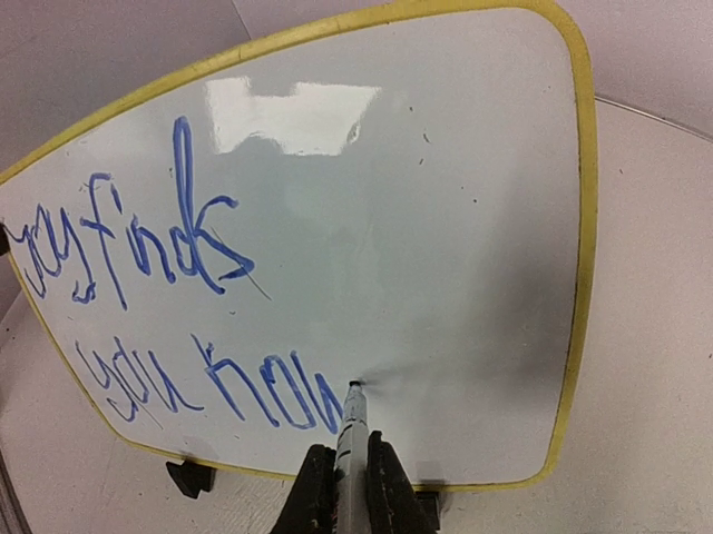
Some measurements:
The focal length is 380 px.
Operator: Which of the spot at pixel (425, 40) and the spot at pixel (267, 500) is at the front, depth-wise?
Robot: the spot at pixel (425, 40)
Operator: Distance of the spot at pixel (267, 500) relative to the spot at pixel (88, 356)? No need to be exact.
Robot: 6 in
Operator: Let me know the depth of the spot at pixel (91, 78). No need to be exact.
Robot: 18 in
